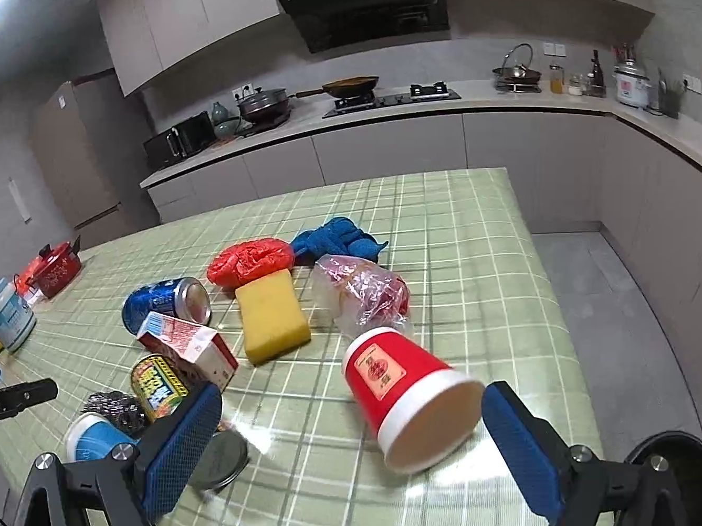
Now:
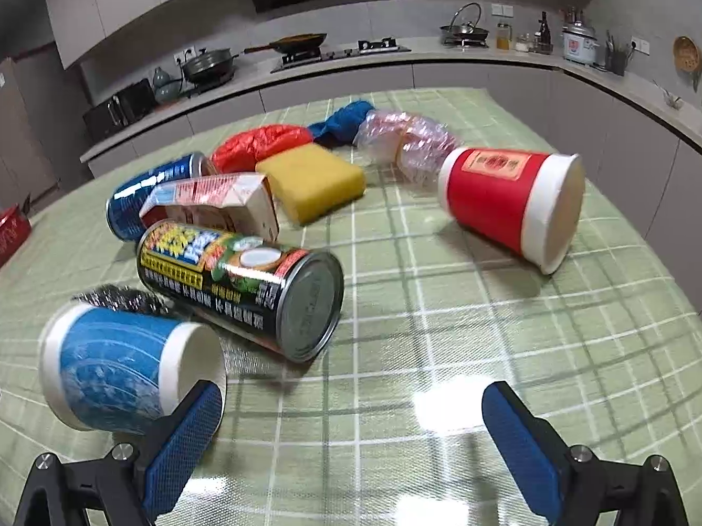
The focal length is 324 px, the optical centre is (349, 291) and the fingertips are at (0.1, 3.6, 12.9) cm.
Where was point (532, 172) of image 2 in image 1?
[394, 396]
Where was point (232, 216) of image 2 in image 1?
[192, 363]
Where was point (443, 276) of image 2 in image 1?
[331, 448]
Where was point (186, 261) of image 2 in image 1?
[150, 405]
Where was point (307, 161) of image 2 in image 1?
[273, 296]
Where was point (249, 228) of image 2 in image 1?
[203, 377]
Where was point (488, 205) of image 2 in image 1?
[366, 404]
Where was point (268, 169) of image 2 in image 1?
[242, 299]
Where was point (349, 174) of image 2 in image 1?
[296, 325]
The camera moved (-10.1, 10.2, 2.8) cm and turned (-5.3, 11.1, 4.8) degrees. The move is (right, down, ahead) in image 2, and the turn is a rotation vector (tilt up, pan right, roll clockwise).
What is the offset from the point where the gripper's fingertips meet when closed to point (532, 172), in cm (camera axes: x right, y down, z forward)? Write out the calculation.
Match in image 1: (394, 396)
Lens distortion: too large to triangulate
Depth ≈ 14.2 cm
Right of the camera ≈ 9.6 cm
Down from the camera ≈ -6.3 cm
From the fingertips = (right, down, depth) - fingertips = (9.6, -6.3, 14.2) - (0.1, 3.6, 12.9) = (9.5, -9.9, 1.3) cm
Would the fingertips close on that exact spot? no
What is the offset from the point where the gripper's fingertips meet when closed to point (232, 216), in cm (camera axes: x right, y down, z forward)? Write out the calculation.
Match in image 1: (192, 363)
Lens distortion: too large to triangulate
Depth ≈ 20.0 cm
Right of the camera ≈ -7.7 cm
Down from the camera ≈ -5.0 cm
From the fingertips = (right, down, depth) - fingertips = (-7.7, -5.0, 20.0) - (0.1, 3.6, 12.9) = (-7.8, -8.6, 7.1) cm
Would the fingertips close on that exact spot? no
